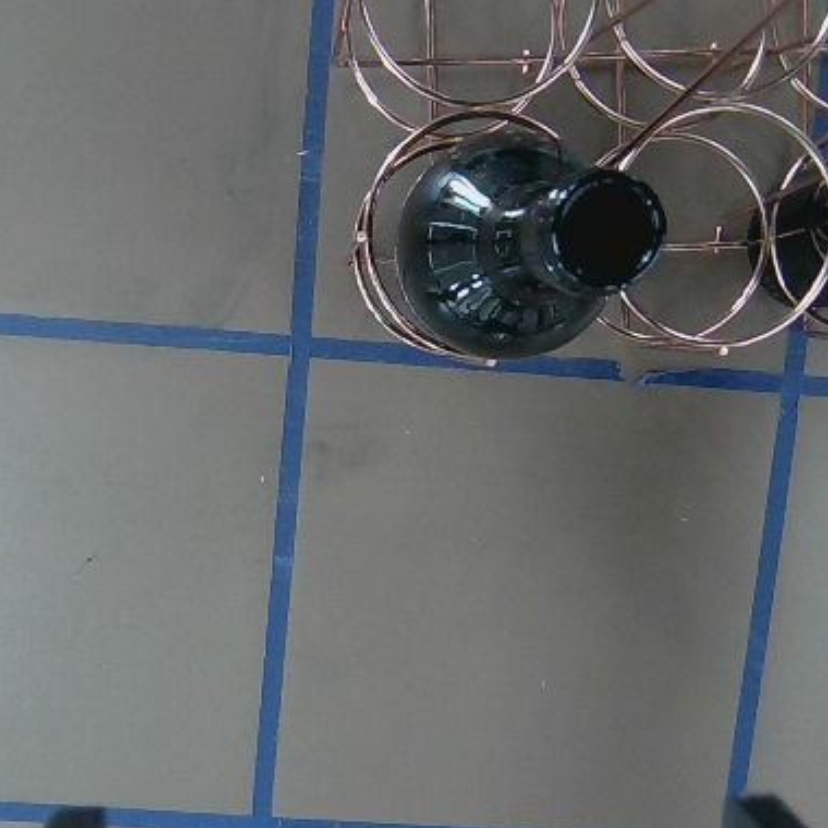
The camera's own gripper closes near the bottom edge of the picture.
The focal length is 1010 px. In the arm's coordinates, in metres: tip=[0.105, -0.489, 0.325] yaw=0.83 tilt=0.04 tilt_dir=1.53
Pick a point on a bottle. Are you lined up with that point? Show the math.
Bottle: pixel (510, 282)
Going straight down, the gripper lands at: (342, 526)
Error right in the picture ≈ 0.044 m
Error up in the picture ≈ 0.097 m
Picture right, in the arm's axes = (cos(yaw), sin(yaw)) = (cos(0.83), sin(0.83)) = (0.675, 0.738)
Picture up, in the arm's axes = (-sin(yaw), cos(yaw)) = (-0.738, 0.675)
Move = error right × picture right + error up × picture up = 0.044 × (0.675, 0.738) + 0.097 × (-0.738, 0.675) = (-0.042, 0.098) m
Goal = tip + move = (0.105, -0.489) + (-0.042, 0.098) = (0.063, -0.391) m
Length of the move = √((-0.042)² + 0.098²) = 0.107 m
Lined up (within 0.02 m)? 0.107 ≥ 0.02, so no
